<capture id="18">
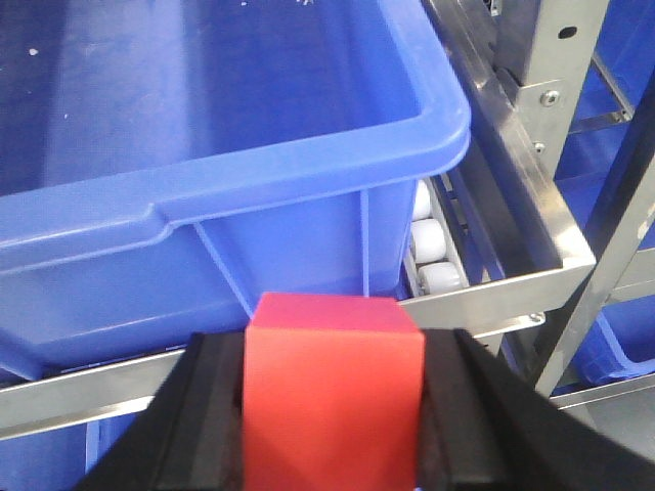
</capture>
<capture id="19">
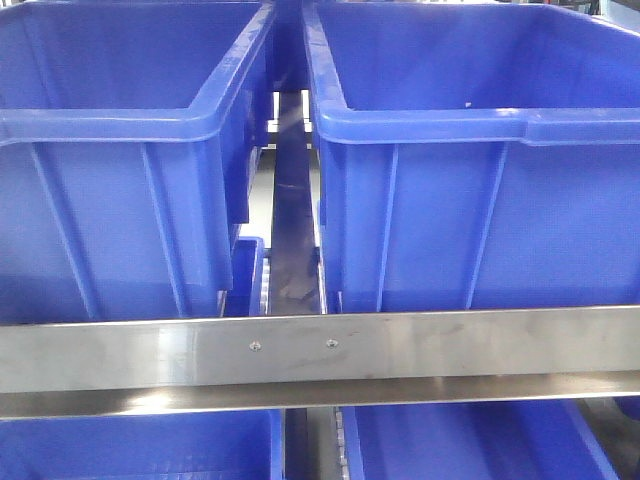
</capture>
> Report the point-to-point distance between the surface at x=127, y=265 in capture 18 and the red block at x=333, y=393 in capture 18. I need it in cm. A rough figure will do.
I get 16 centimetres.
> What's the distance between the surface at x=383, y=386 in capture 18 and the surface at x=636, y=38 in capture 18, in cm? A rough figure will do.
Roughly 86 centimetres in a straight line.
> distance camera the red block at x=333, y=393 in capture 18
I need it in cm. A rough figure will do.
Estimated at 9 centimetres.
